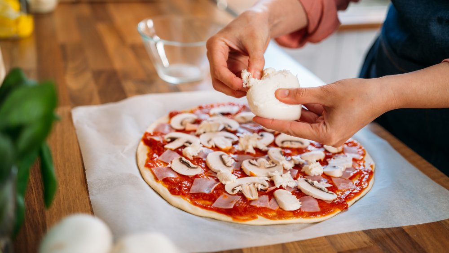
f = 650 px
How far does the camera sit from the mozzarella ball at x=267, y=95? Answer: 31.1 inches
For this image, determine the depth of the white mushroom cap at x=260, y=167. Answer: 32.5 inches
Which is nearer to the camera, would you say: point x=213, y=109 or the sliced mushroom at x=248, y=186? Answer: the sliced mushroom at x=248, y=186
